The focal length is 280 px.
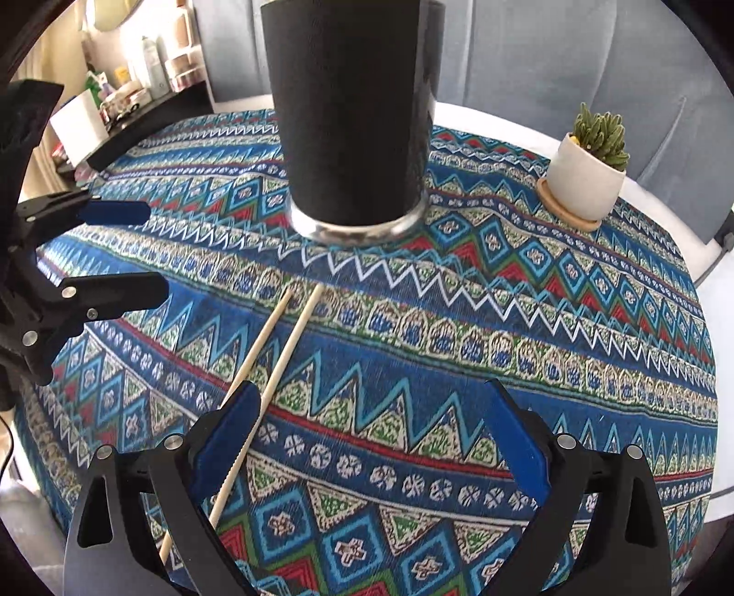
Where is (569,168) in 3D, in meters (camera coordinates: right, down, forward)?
(0.185, -0.125, 0.186)

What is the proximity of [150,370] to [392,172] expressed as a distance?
19.9 centimetres

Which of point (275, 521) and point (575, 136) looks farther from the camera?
point (575, 136)

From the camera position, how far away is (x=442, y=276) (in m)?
0.17

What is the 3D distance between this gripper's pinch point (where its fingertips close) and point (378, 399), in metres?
0.01

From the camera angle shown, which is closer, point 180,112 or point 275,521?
point 275,521

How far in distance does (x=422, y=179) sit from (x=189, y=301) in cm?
18.5

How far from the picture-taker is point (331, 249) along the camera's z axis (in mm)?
191

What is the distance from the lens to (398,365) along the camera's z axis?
14.6 centimetres

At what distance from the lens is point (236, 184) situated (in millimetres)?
238

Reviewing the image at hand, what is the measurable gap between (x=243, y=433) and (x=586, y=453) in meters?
0.11

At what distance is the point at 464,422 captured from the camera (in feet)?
0.42

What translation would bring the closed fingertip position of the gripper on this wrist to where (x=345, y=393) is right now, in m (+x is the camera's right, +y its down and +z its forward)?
(-0.012, 0.008, 0.009)

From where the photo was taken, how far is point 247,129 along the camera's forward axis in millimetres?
330

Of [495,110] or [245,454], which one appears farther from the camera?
[495,110]

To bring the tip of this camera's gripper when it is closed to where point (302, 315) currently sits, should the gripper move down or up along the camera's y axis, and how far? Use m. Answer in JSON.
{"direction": "up", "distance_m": 0.031}

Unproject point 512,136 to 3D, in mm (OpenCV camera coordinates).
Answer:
(237, -274, 355)

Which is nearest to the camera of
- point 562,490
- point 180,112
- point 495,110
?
point 562,490

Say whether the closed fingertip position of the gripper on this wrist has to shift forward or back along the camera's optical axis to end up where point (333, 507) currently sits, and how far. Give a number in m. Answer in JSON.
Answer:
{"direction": "back", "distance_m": 0.022}

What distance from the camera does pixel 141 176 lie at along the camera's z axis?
0.29 m

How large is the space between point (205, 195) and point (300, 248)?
0.15 m

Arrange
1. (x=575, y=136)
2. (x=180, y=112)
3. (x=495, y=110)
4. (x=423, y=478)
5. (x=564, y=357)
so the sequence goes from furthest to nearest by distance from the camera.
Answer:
(x=180, y=112)
(x=495, y=110)
(x=575, y=136)
(x=564, y=357)
(x=423, y=478)

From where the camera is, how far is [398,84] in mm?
109

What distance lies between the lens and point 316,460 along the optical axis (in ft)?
0.39

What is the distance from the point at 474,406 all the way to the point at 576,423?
71mm

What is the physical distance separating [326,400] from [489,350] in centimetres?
9.4

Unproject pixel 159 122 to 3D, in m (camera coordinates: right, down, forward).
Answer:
(-0.461, -0.408, 0.399)
